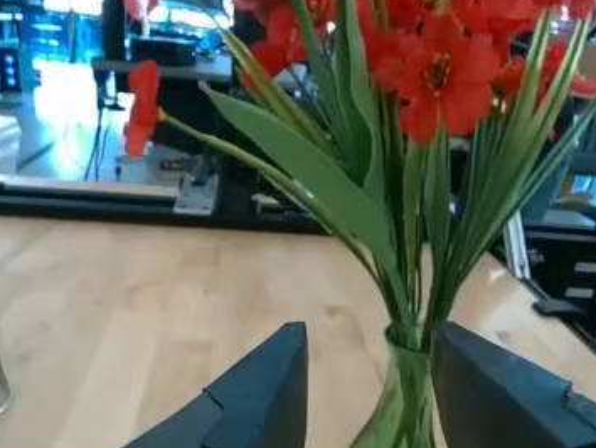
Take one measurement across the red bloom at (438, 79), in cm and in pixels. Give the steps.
True span ≈ 2.8 cm
Endpoints: (403, 74), (488, 87)
Span in pixels = √((488 − 403)² + (87 − 74)²) = 86 px
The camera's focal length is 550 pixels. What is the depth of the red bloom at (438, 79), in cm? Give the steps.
Distance from the camera = focal length × true span / span in pixels = 550 × 2.8 / 86 = 17.9 cm
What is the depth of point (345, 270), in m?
0.671
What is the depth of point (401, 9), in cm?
19.1
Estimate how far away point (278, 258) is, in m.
0.680
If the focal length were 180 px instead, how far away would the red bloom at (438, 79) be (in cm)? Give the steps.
Distance from the camera = focal length × true span / span in pixels = 180 × 2.8 / 86 = 5.9 cm
